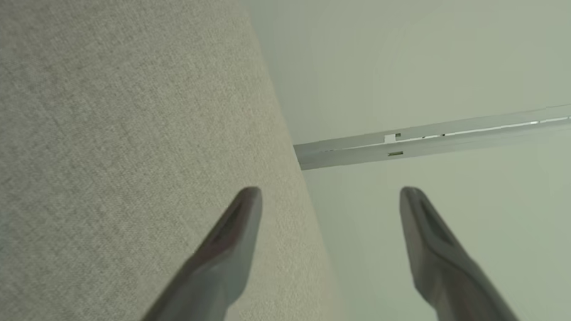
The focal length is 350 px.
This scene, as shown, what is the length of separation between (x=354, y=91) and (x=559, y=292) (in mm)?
718

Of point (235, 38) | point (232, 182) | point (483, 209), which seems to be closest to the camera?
point (232, 182)

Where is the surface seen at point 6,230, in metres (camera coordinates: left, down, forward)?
(0.097, 0.024, 0.126)

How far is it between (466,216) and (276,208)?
2.073 ft

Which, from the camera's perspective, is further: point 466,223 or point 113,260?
point 466,223

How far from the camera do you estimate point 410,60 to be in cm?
66.8

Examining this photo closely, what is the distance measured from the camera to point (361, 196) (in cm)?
86.4

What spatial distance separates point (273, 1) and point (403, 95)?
12.34 inches

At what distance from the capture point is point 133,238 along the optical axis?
0.17 m

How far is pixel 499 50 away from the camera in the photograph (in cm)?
61.3

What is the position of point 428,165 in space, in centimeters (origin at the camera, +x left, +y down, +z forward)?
(-32.3, 1.2, 75.7)

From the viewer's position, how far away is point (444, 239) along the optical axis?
0.08 m

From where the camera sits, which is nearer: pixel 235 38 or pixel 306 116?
pixel 235 38

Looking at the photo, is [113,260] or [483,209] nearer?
[113,260]

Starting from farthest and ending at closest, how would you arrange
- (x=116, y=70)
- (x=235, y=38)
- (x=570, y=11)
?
(x=570, y=11)
(x=235, y=38)
(x=116, y=70)

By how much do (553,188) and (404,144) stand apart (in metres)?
0.33

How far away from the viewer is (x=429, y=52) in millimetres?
652

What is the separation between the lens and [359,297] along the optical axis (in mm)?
1048

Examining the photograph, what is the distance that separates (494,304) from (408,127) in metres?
0.72

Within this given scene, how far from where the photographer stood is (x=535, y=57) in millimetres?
600

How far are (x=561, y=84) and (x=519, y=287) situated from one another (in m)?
0.51

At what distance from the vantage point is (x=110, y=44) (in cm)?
17.8

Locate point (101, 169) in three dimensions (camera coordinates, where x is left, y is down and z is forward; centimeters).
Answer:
(8.2, 0.4, 16.3)
